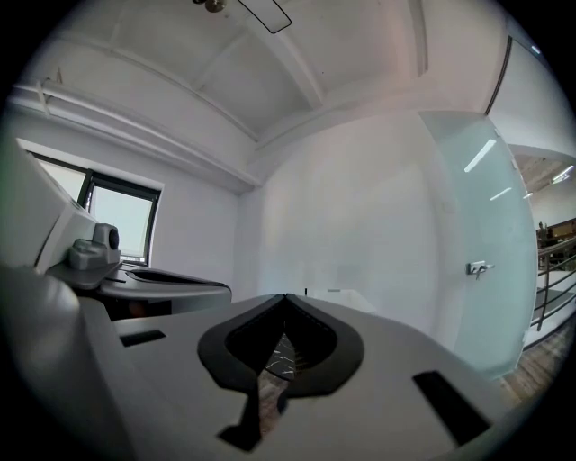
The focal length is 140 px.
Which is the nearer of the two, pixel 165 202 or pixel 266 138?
pixel 165 202

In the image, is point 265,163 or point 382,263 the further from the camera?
point 265,163

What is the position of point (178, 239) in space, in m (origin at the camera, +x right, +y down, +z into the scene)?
(-1.266, 0.122, 1.325)

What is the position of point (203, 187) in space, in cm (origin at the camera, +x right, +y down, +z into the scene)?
(-112.9, -56.1, 161.5)

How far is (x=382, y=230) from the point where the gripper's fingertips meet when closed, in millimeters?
1115

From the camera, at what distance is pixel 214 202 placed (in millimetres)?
1741

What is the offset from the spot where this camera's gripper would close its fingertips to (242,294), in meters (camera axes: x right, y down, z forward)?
(-0.610, 0.838, 1.587)

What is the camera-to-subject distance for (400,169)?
0.89 m

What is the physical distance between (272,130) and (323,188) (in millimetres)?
1719

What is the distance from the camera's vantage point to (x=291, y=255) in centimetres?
136.6

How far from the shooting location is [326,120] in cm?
151.2

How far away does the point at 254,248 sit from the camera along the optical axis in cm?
168.6

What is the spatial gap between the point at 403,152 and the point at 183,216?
2.37 meters

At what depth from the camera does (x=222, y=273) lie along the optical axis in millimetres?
1745

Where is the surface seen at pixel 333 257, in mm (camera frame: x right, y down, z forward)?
(392, 246, 1123)

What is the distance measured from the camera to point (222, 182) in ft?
5.63

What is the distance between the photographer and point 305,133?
166.1cm

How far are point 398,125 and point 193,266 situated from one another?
2.71 meters

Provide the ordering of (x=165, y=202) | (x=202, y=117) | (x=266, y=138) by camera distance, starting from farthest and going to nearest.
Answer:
(x=266, y=138) → (x=202, y=117) → (x=165, y=202)

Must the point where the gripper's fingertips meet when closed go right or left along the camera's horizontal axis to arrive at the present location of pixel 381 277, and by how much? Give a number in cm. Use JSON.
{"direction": "right", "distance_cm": 71.7}

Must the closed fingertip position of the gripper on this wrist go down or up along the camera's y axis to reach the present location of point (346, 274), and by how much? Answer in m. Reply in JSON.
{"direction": "down", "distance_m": 0.316}

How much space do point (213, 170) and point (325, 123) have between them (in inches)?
61.65

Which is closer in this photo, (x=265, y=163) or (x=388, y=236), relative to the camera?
(x=388, y=236)

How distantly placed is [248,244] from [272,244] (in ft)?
1.35

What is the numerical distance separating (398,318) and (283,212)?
56.68 inches

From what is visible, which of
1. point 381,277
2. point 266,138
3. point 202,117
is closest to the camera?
point 381,277

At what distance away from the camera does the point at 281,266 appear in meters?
1.41
